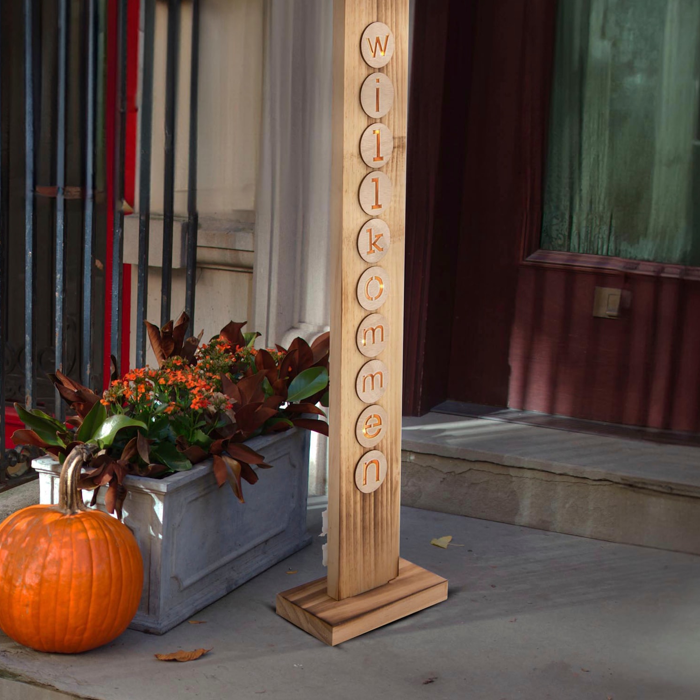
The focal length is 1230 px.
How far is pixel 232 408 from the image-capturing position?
3495 millimetres

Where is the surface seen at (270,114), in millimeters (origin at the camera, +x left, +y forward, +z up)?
(272, 4223, 808)

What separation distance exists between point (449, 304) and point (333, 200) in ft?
5.10

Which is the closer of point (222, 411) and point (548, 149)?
point (222, 411)

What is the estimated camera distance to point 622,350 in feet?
14.5

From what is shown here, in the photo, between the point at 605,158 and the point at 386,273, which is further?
the point at 605,158

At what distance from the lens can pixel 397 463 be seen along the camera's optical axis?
3432 millimetres

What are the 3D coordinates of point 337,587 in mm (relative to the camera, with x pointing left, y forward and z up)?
(35, 3348, -645)

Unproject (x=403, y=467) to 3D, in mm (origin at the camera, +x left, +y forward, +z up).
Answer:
(-184, 4312, -408)

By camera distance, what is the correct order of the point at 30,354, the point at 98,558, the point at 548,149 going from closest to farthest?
the point at 98,558 < the point at 30,354 < the point at 548,149

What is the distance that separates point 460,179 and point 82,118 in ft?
4.60

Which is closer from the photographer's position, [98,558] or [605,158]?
[98,558]

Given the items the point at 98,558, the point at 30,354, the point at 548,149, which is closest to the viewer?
the point at 98,558

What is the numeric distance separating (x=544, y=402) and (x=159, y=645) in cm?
189

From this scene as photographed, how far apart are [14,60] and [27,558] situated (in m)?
2.56

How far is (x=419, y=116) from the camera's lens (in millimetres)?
4246

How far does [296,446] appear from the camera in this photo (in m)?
3.85

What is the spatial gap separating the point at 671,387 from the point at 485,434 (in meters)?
0.68

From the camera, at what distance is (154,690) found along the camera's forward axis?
2.99m

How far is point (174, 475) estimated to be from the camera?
328cm

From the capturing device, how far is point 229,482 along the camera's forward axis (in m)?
3.53

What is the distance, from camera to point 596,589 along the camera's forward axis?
370 cm

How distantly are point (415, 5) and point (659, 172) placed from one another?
1.02m
